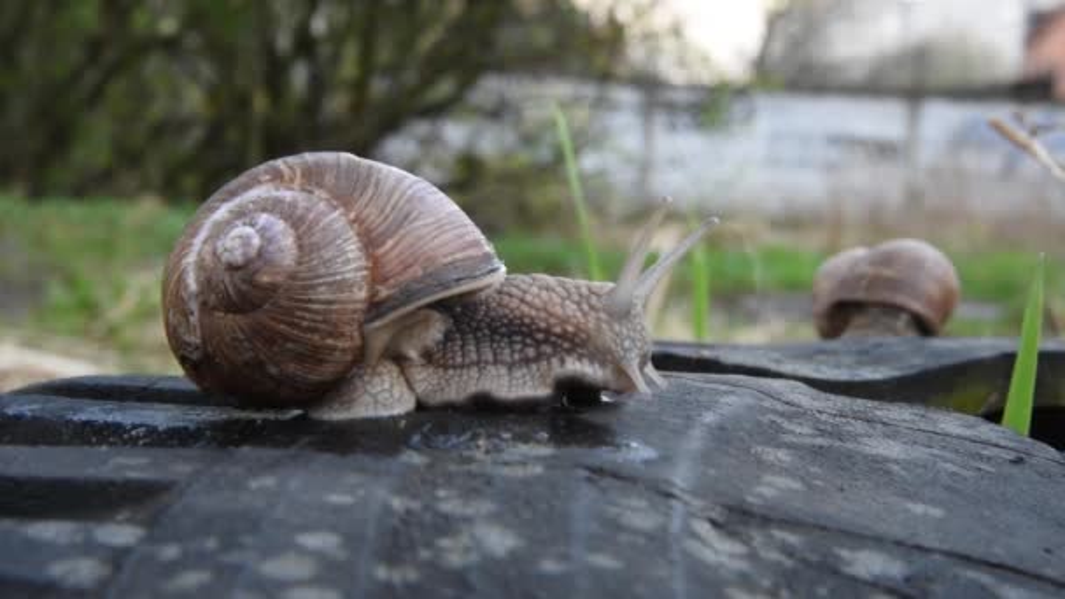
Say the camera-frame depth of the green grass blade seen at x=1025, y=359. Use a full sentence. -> From the viewpoint of this photo, the green grass blade seen at x=1025, y=359 is 0.209 meters away.
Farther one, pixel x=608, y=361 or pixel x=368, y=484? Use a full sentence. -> Measured from the camera, the farther of pixel x=608, y=361 and pixel x=368, y=484 is pixel x=608, y=361.
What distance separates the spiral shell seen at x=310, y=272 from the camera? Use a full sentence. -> Relative to the camera, the spiral shell seen at x=310, y=272 sits at a depth of 0.198 meters.
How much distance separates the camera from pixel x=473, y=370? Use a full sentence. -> From where the picture was taken, pixel x=473, y=370 is about 0.206 meters away.
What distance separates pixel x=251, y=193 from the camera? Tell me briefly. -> Measured from the camera, pixel x=251, y=193 is 0.203 meters away.
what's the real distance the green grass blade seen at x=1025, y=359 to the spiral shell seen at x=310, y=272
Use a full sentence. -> A string stretched from the green grass blade seen at x=1025, y=359 to the spiral shell seen at x=310, y=272 would measure 0.093 meters.
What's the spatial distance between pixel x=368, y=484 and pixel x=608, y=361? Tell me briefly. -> The estimated distance from pixel x=608, y=361 to pixel x=368, y=484 is 0.051 meters.
